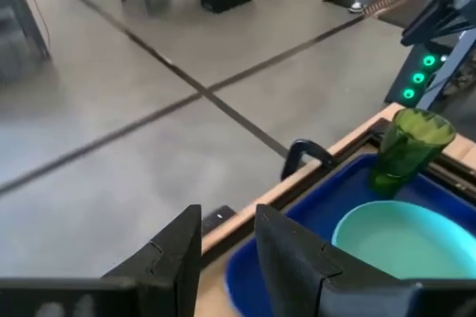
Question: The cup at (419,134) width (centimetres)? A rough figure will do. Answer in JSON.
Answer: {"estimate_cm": 9}

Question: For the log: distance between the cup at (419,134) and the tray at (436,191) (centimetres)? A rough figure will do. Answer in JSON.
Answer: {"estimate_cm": 13}

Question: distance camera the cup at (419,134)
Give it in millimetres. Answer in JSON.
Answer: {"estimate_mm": 525}

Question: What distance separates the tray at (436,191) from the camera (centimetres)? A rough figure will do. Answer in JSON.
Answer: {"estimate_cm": 57}

